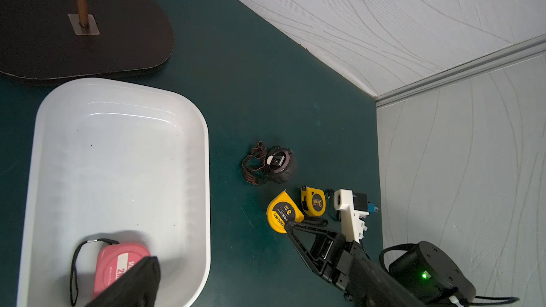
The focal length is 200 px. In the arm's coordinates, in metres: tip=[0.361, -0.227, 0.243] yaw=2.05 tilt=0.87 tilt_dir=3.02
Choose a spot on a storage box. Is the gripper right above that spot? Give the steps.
Storage box: pixel (200, 130)
Where the gripper would land: (165, 226)
Offset right in the picture ≈ 0.027 m
Offset up in the picture ≈ 0.121 m
Picture right, in the arm's axes = (cos(yaw), sin(yaw)) = (cos(2.05), sin(2.05)) = (-0.461, 0.887)
Picture up, in the arm's axes = (-sin(yaw), cos(yaw)) = (-0.887, -0.461)
Move = offset right * picture right + offset up * picture up = 0.027 * (-0.461, 0.887) + 0.121 * (-0.887, -0.461) = (-0.120, -0.032) m
Target = tip + move = (0.361, -0.227) + (-0.120, -0.032) = (0.241, -0.259) m
Distance to move = sqrt((-0.120)^2 + (-0.032)^2) = 0.124 m
Lined up (within 0.02 m)? 0.124 >= 0.02, so no
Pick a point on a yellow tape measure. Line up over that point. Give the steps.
Yellow tape measure: pixel (282, 214)
Where the gripper would land: (165, 226)
Offset right in the picture ≈ 0.171 m
Offset up in the picture ≈ 0.012 m
Picture right, in the arm's axes = (cos(yaw), sin(yaw)) = (cos(2.05), sin(2.05)) = (-0.461, 0.887)
Picture up, in the arm's axes = (-sin(yaw), cos(yaw)) = (-0.887, -0.461)
Move = offset right * picture right + offset up * picture up = 0.171 * (-0.461, 0.887) + 0.012 * (-0.887, -0.461) = (-0.089, 0.146) m
Target = tip + move = (0.361, -0.227) + (-0.089, 0.146) = (0.272, -0.081) m
Distance to move = sqrt((-0.089)^2 + 0.146^2) = 0.171 m
Lined up to begin with (within 0.02 m)? 0.171 >= 0.02, so no
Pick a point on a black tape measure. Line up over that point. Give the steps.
Black tape measure: pixel (279, 165)
Where the gripper would land: (165, 226)
Offset right in the picture ≈ 0.171 m
Offset up in the picture ≈ 0.089 m
Picture right, in the arm's axes = (cos(yaw), sin(yaw)) = (cos(2.05), sin(2.05)) = (-0.461, 0.887)
Picture up, in the arm's axes = (-sin(yaw), cos(yaw)) = (-0.887, -0.461)
Move = offset right * picture right + offset up * picture up = 0.171 * (-0.461, 0.887) + 0.089 * (-0.887, -0.461) = (-0.158, 0.111) m
Target = tip + move = (0.361, -0.227) + (-0.158, 0.111) = (0.203, -0.116) m
Distance to move = sqrt((-0.158)^2 + 0.111^2) = 0.193 m
Lined up to begin with (within 0.02 m)? 0.193 >= 0.02, so no
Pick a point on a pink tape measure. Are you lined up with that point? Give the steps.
Pink tape measure: pixel (110, 265)
Where the gripper would land: (165, 226)
Offset right in the picture ≈ -0.057 m
Offset up in the picture ≈ -0.036 m
Picture right, in the arm's axes = (cos(yaw), sin(yaw)) = (cos(2.05), sin(2.05)) = (-0.461, 0.887)
Picture up, in the arm's axes = (-sin(yaw), cos(yaw)) = (-0.887, -0.461)
Move = offset right * picture right + offset up * picture up = -0.057 * (-0.461, 0.887) + (-0.036) * (-0.887, -0.461) = (0.058, -0.034) m
Target = tip + move = (0.361, -0.227) + (0.058, -0.034) = (0.419, -0.261) m
Distance to move = sqrt(0.058^2 + (-0.034)^2) = 0.067 m
Lined up (within 0.02 m)? 0.067 >= 0.02, so no
